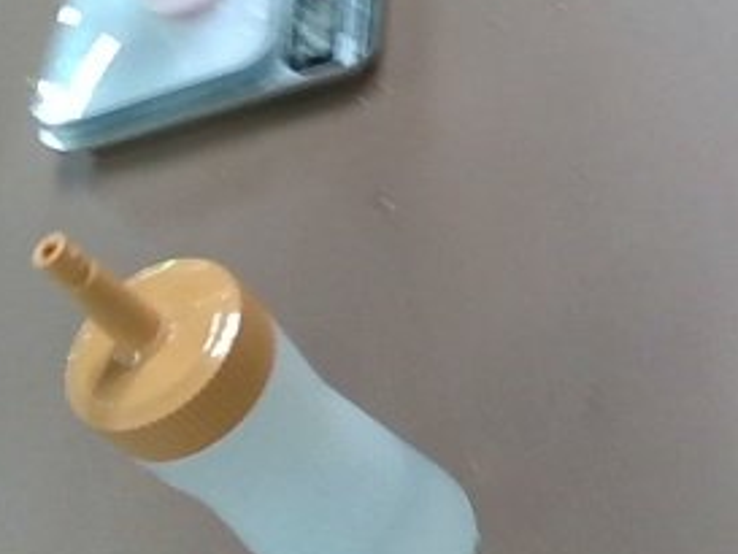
When the point at x=128, y=120 and the point at x=636, y=179 are compared by camera distance, the farther is the point at x=128, y=120.
When the point at x=431, y=363 and the point at x=520, y=536 are compared by camera distance, the farther is the point at x=431, y=363.
When the point at x=185, y=222 and the point at x=390, y=328 are compared by camera distance, the farther is the point at x=185, y=222.
